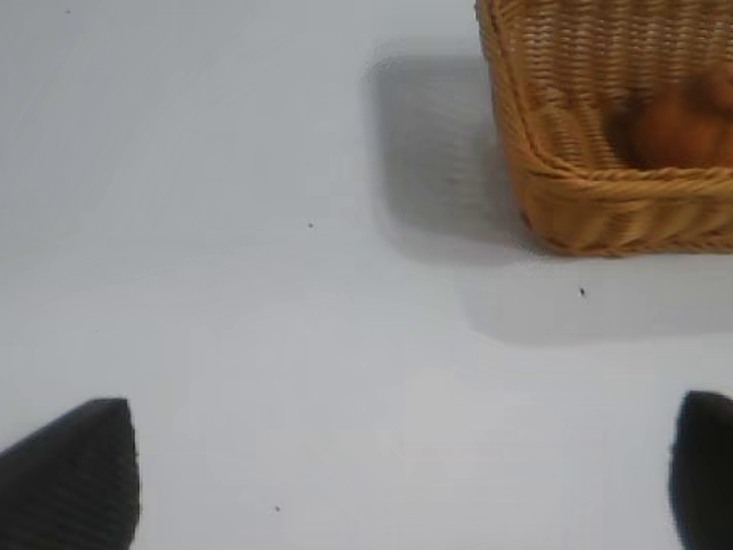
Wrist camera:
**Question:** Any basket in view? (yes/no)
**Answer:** Yes.

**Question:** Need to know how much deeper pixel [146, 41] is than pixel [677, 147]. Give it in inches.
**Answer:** 5.3in.

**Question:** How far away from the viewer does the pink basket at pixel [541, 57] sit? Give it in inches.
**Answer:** I'd need a view that shows the pink basket, and this one doesn't.

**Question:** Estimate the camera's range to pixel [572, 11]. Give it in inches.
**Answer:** 20.3in.

